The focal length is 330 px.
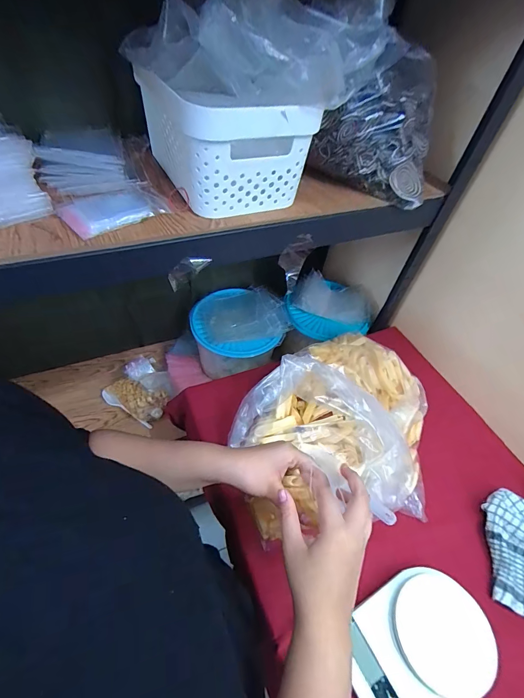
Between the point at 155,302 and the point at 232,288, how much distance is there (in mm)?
196

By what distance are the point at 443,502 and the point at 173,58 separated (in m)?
0.704

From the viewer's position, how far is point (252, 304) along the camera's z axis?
753mm

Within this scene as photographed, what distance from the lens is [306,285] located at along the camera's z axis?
0.792 metres

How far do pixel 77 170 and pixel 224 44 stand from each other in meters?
0.229

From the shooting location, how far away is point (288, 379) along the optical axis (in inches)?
20.46

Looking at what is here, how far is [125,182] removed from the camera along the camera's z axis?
1.446 feet

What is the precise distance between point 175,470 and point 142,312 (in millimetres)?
411

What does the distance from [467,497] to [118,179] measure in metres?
0.698

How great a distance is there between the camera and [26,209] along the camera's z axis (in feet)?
1.223

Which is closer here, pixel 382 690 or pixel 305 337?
pixel 382 690

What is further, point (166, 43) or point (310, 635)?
point (166, 43)

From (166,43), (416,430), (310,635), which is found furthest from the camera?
(416,430)

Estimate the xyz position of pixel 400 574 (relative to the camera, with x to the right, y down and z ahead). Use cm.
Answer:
(18.1, 29.6, 44.3)

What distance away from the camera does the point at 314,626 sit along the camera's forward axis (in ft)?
0.896

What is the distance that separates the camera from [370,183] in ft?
1.626

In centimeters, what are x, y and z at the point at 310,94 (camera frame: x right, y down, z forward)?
(5.0, -26.6, 35.5)

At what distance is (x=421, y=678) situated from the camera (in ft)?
1.229

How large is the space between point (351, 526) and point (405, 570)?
21.1 centimetres

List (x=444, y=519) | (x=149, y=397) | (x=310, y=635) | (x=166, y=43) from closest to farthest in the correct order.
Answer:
1. (x=310, y=635)
2. (x=166, y=43)
3. (x=444, y=519)
4. (x=149, y=397)

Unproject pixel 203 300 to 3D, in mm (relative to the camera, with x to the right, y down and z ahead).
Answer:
(-138, -112, 774)

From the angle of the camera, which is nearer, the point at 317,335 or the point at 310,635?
the point at 310,635

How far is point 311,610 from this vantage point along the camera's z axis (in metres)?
0.278
